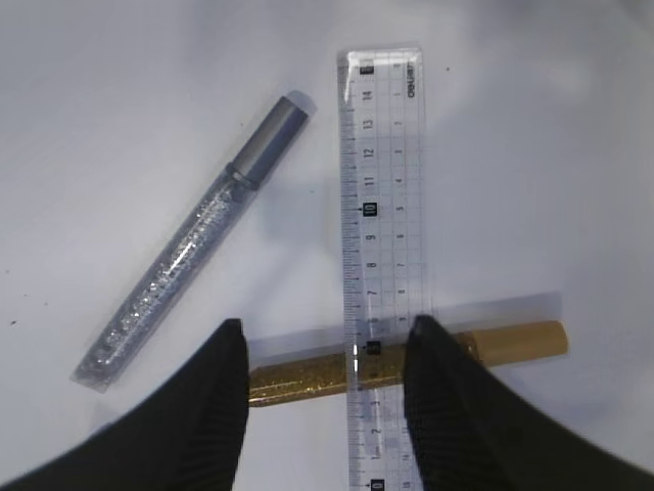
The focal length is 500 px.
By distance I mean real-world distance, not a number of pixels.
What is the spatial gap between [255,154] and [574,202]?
0.117 m

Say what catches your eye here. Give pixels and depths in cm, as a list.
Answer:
- gold glitter glue (307,380): 18.6 cm

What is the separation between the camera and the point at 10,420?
0.201m

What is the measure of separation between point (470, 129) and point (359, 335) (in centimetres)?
8.6

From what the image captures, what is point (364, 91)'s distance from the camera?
0.179m

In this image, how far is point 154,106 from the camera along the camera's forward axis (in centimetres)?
18.1

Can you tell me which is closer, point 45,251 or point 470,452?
point 470,452

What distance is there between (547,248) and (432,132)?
0.061 m

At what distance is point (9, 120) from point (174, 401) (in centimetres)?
15.1

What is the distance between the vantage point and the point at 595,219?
186 mm

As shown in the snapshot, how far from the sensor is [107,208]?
18.7 cm

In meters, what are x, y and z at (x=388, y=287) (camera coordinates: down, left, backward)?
(0.023, -0.023, -0.190)

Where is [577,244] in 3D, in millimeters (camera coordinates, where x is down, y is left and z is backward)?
(7, -92, -188)

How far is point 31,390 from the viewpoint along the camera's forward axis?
0.199 meters

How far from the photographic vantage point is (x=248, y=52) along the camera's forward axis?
0.583ft

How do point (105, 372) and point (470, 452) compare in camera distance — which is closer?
point (470, 452)

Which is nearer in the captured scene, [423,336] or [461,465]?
[461,465]

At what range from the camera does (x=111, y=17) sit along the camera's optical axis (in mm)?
177
